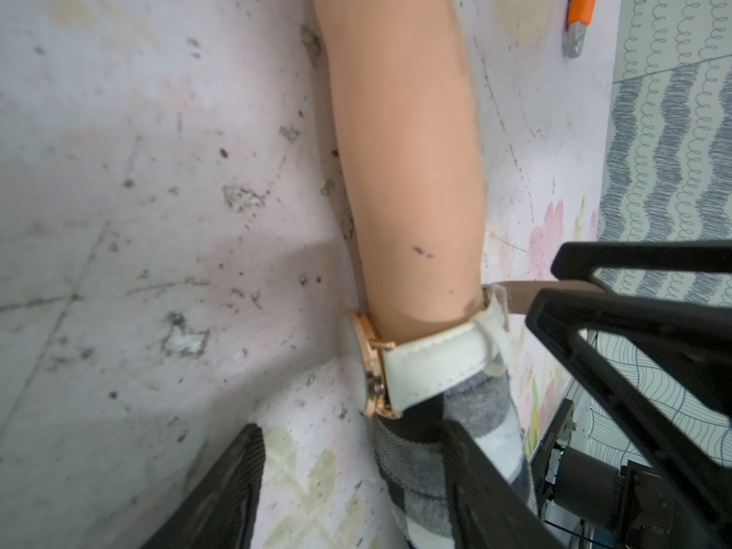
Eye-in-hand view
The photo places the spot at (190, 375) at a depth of 79 mm.
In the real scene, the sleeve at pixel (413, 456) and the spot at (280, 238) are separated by 79 mm, point to point.
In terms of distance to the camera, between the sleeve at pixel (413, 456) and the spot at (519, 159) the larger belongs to the spot at (519, 159).
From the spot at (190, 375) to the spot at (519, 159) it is 232 mm.
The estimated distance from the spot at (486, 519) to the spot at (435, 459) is 33 mm.
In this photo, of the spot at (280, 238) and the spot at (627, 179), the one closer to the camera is the spot at (280, 238).
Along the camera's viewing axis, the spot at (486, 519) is 69 mm out.
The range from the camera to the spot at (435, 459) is 101 mm.
